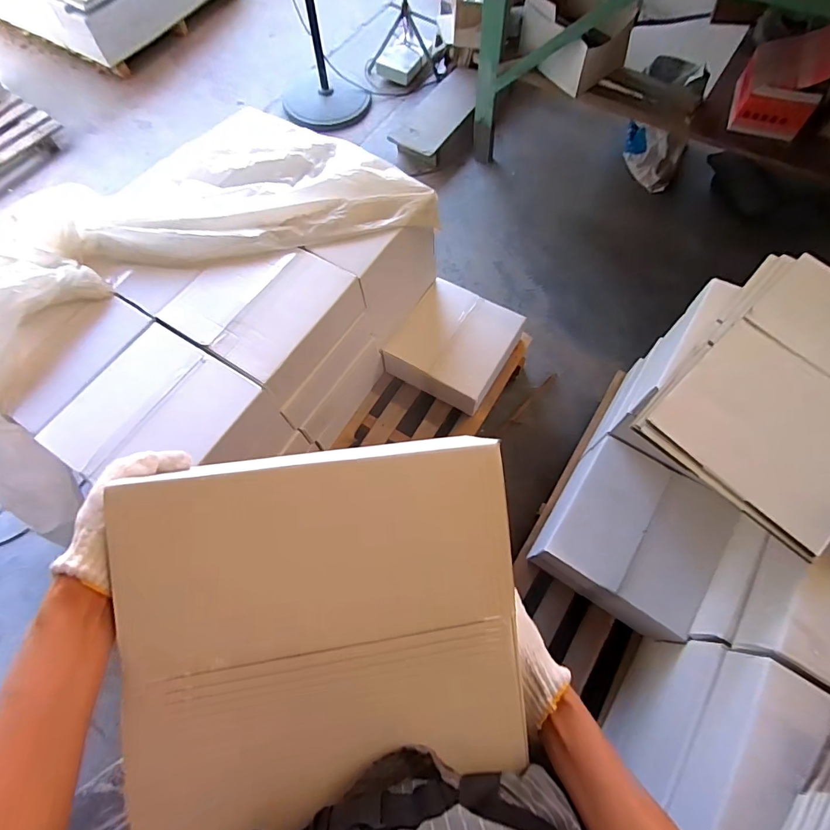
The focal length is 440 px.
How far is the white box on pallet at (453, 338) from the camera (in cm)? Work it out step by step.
Opposite edges: (406, 318), (503, 368)
Real size ~ 32.9 cm
Apparent size = sqrt((503 - 406)**2 + (368 - 318)**2) = 109 px
Distance from the camera = focal length * real size / apparent size = 440 * 32.9 / 109 = 132.8 cm
